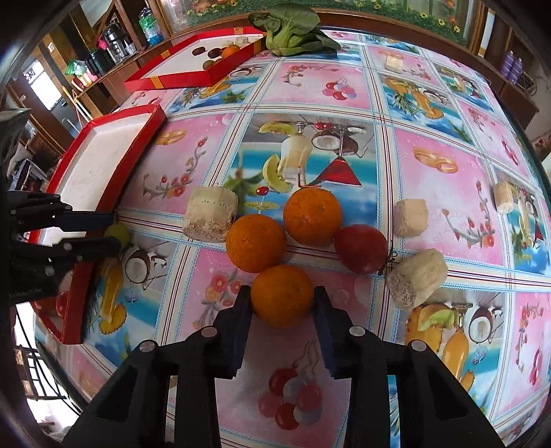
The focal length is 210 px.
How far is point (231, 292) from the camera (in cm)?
13.5
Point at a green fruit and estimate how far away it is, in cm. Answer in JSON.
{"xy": [121, 230], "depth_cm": 14.7}
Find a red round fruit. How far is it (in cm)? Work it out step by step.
Pixel: (361, 247)
Endpoints: (360, 224), (360, 274)
Size in the image = 274 - 224 = 50 px
Real size ≈ 2.9 cm
Distance = focal length × real size / size in the image = 210 × 2.9 / 50 = 12.2 cm
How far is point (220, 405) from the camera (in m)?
0.105
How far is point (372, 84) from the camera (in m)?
0.205
